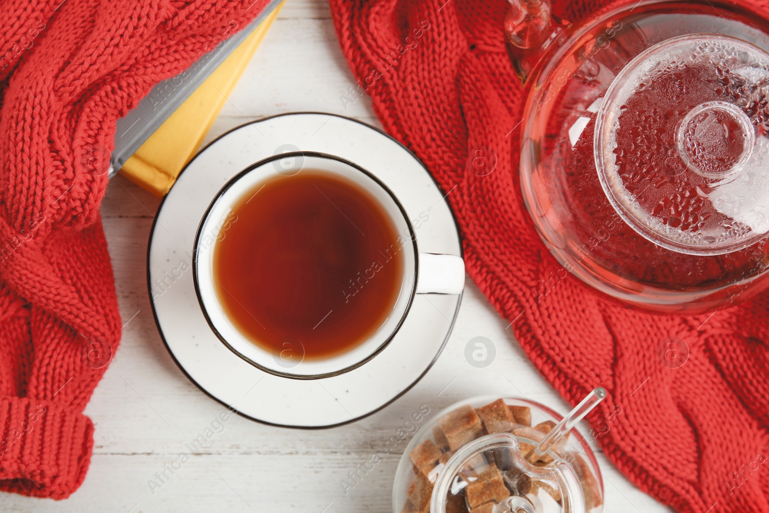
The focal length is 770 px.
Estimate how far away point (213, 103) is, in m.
0.391
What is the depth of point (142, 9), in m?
0.352
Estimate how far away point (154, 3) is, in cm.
35.3
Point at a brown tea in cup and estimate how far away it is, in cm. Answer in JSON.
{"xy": [309, 265], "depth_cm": 35.6}
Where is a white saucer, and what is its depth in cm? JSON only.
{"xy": [239, 371], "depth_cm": 38.3}
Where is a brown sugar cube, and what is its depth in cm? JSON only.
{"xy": [588, 483], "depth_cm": 37.0}
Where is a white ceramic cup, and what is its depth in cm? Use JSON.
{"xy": [292, 355], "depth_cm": 34.2}
